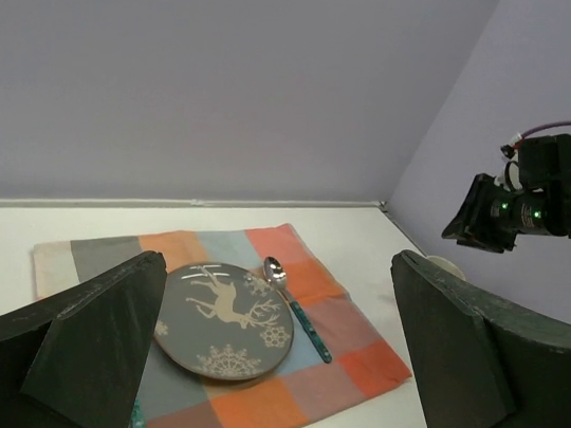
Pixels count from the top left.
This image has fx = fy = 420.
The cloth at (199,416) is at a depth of 0.482 metres.
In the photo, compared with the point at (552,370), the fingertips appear higher.
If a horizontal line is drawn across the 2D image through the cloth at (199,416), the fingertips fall above it.
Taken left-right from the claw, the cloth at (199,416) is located 0.106 metres left.
